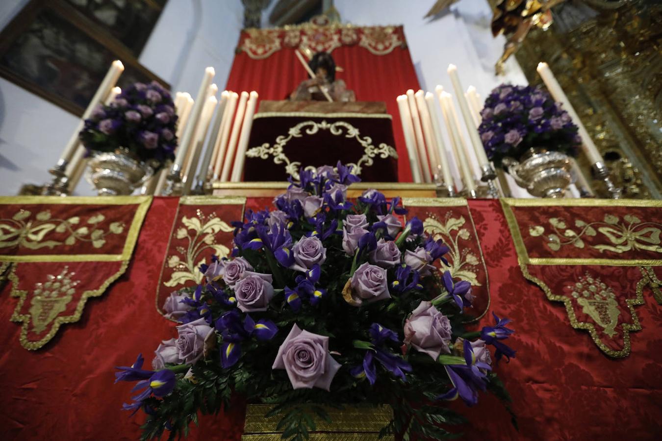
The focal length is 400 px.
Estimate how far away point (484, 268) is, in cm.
104.8
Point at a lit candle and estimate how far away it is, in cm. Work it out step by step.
Location: (90, 108)
Edges: (59, 165), (120, 61)
Span in pixels = √((120 − 59)² + (165 − 61)²) = 121 px
Actual span ≈ 44.4 cm
Depth = focal length × actual span ÷ span in pixels = 400 × 44.4 ÷ 121 = 146.8 cm
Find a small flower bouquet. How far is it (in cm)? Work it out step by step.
Location: (135, 125)
Edges: (80, 133), (177, 118)
Span in pixels = √((177 − 80)² + (133 − 118)²) = 98 px
Actual span ≈ 34.5 cm
Depth = focal length × actual span ÷ span in pixels = 400 × 34.5 ÷ 98 = 140.8 cm
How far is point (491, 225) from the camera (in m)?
1.138
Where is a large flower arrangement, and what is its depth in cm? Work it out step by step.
Location: (524, 123)
Edges: (482, 117), (576, 130)
Span in pixels = √((576 − 482)² + (130 − 117)²) = 95 px
Actual span ≈ 34.8 cm
Depth = focal length × actual span ÷ span in pixels = 400 × 34.8 ÷ 95 = 146.5 cm
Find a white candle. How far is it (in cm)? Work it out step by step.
Location: (468, 117)
Edges: (449, 64), (484, 166)
Span in pixels = √((484 − 449)² + (166 − 64)²) = 108 px
Actual span ≈ 40.2 cm
Depth = focal length × actual span ÷ span in pixels = 400 × 40.2 ÷ 108 = 148.9 cm
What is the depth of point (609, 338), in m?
0.953
